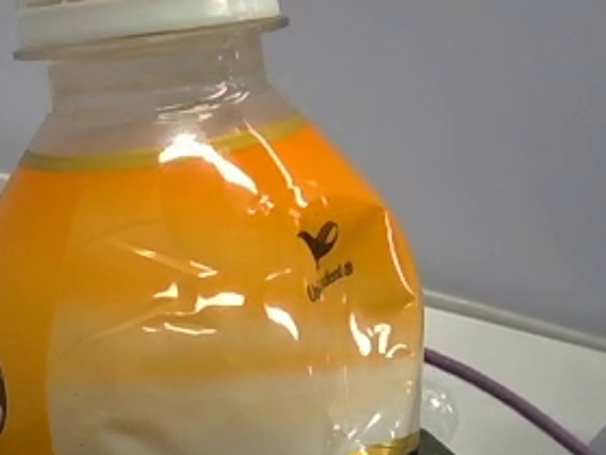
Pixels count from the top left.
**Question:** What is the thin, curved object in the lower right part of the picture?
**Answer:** It is a purple cable or cord.

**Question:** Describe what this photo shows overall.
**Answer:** A close-up of a bottle with a white cap and a shiny orange and cream label bearing a small dark logo. Behind it are a plain grey surface and a pale ledge or tabletop. A purple cable runs across the lower right.

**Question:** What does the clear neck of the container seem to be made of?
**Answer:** Transparent plastic

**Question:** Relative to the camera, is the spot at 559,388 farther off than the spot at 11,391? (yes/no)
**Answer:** yes

